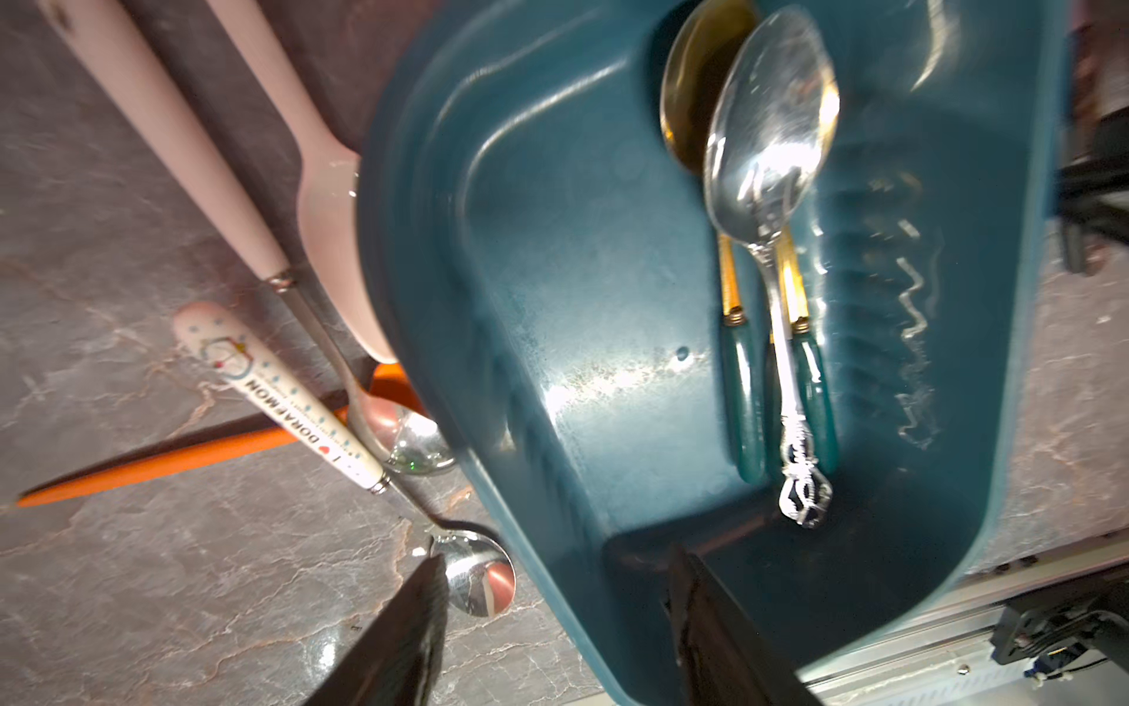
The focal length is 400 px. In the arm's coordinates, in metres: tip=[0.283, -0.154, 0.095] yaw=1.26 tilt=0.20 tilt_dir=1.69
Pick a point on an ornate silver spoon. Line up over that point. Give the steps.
Ornate silver spoon: at (771, 123)
Where the gripper would land: (527, 411)
Offset right in the picture ~ 0.080 m
Offset up in the picture ~ 0.097 m
Picture right, in the arm's axes = (cos(yaw), sin(yaw)) = (cos(1.26), sin(1.26)) = (0.306, 0.952)
Picture up, in the arm's axes = (-sin(yaw), cos(yaw)) = (-0.952, 0.306)
Move = offset right * picture right + offset up * picture up = 0.080 * (0.306, 0.952) + 0.097 * (-0.952, 0.306) = (-0.068, 0.106) m
New position = tip + move = (0.283, -0.154) + (-0.068, 0.106) = (0.215, -0.048) m
Length of the move = sqrt((-0.068)**2 + 0.106**2) = 0.126 m
Lined up before the move (within 0.02 m)? 0.126 >= 0.02, so no
